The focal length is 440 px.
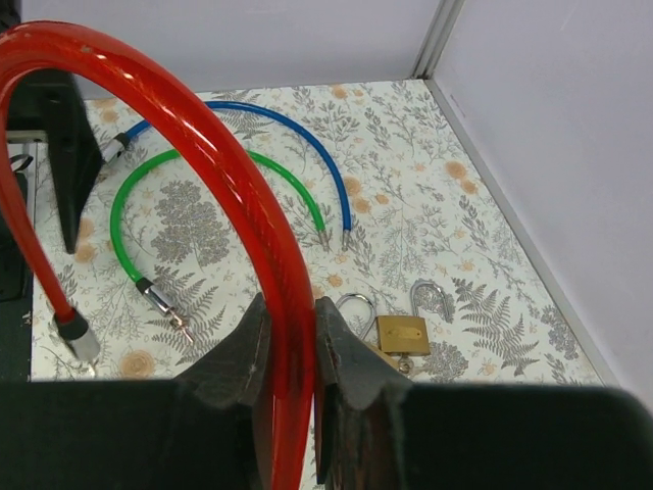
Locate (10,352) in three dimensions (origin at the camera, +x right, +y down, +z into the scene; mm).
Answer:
(-363, 124, 480)

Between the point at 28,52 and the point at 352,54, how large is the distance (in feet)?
2.681

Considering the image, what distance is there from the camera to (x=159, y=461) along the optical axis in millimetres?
34

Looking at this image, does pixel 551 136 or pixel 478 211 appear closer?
pixel 551 136

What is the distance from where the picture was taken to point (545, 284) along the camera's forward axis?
68.7 cm

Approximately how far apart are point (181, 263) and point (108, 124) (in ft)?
0.938

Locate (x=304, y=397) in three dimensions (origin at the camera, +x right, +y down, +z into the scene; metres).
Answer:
(-0.006, 0.042, 0.120)

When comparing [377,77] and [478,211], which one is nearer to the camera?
[478,211]

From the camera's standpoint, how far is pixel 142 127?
683mm

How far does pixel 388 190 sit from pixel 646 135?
0.336 metres

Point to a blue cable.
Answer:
(310,137)

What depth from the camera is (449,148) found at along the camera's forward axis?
2.649 feet

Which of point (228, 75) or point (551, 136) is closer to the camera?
point (551, 136)

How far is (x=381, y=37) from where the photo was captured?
84.9 centimetres

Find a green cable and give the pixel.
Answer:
(114, 219)

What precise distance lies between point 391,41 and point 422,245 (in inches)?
17.12

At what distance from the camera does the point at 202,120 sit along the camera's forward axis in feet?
0.335

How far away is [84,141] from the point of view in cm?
29.0

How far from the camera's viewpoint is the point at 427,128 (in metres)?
0.826
